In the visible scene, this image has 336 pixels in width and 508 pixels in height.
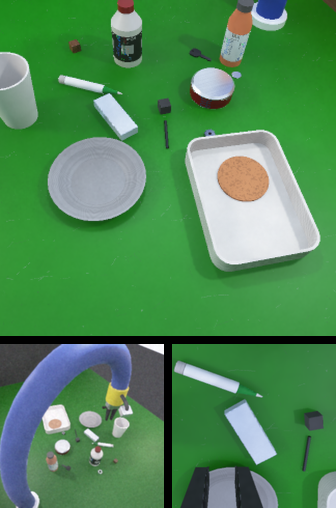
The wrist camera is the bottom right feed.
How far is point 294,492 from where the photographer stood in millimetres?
427

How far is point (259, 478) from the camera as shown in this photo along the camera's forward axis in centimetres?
38.6

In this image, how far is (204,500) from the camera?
0.114 metres

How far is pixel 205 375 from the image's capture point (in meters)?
0.312

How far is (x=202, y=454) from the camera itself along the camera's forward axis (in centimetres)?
37.7

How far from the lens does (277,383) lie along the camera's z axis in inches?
13.62

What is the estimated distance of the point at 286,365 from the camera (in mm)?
337

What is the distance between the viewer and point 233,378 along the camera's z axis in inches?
13.16
